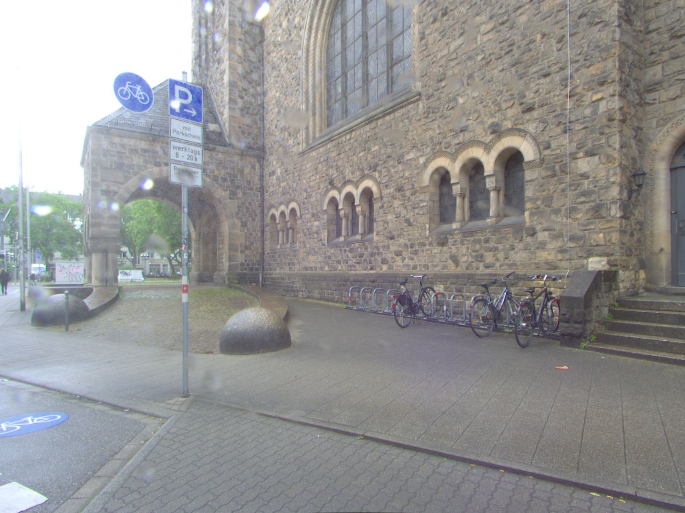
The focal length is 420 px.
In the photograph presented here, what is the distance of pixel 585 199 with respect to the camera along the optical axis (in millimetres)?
7683

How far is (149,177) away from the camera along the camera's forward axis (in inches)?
711

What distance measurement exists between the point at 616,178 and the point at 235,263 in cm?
1613

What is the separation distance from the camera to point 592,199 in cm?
759

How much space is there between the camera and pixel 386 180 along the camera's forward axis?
1273 centimetres

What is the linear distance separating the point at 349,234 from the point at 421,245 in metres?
4.12

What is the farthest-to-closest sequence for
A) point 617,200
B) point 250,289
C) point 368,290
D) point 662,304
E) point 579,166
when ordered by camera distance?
point 250,289 > point 368,290 > point 579,166 > point 617,200 > point 662,304

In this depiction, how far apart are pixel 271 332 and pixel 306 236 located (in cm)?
990

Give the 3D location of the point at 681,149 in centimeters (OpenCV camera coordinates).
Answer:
(625, -189, 755)

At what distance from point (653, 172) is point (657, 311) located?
2.77 m

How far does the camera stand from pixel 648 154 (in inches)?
306

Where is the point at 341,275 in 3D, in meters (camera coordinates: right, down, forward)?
(-0.03, 0.64, 14.59)

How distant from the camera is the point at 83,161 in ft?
72.5

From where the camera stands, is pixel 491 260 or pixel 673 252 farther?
pixel 491 260

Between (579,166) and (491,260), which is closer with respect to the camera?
(579,166)

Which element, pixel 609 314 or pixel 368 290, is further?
pixel 368 290

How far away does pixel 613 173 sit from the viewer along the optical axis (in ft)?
23.9

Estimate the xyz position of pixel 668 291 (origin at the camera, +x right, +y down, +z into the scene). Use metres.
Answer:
(5.95, 0.61, 7.43)

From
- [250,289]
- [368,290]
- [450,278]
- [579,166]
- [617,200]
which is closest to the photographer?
[617,200]

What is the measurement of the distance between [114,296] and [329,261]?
24.0 feet

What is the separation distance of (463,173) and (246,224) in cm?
1238

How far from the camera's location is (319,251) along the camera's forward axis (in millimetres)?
16082

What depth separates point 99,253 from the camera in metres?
17.1
